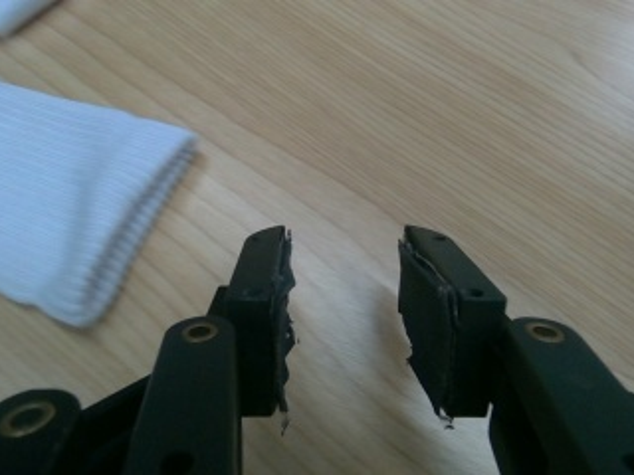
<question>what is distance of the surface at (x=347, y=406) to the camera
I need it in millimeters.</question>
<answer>117 mm, roughly.</answer>
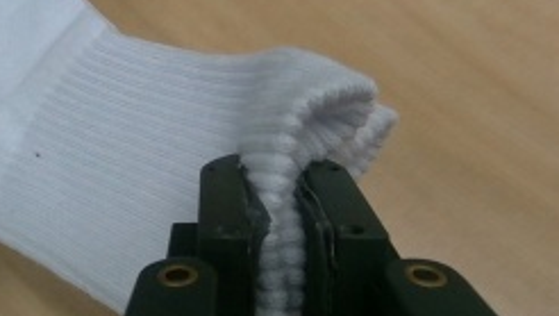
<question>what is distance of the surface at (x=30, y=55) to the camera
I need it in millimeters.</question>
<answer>157 mm, roughly.</answer>
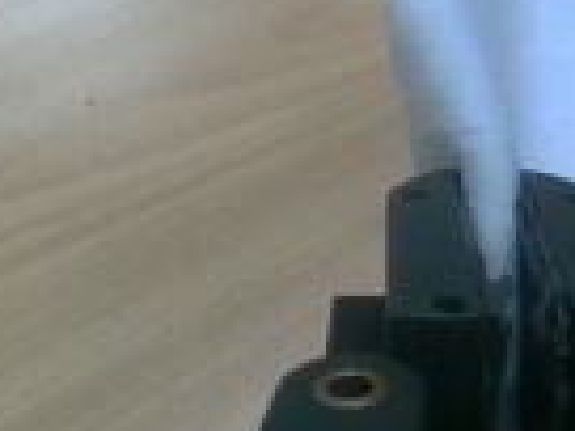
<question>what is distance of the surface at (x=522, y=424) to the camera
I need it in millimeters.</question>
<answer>93 mm, roughly.</answer>
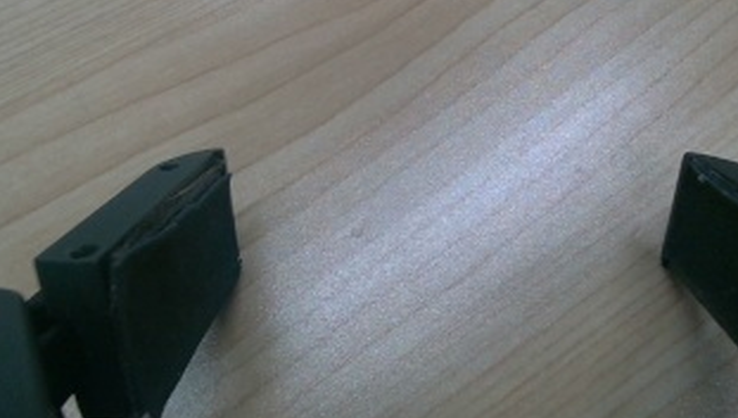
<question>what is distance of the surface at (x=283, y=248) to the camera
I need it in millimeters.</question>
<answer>106 mm, roughly.</answer>
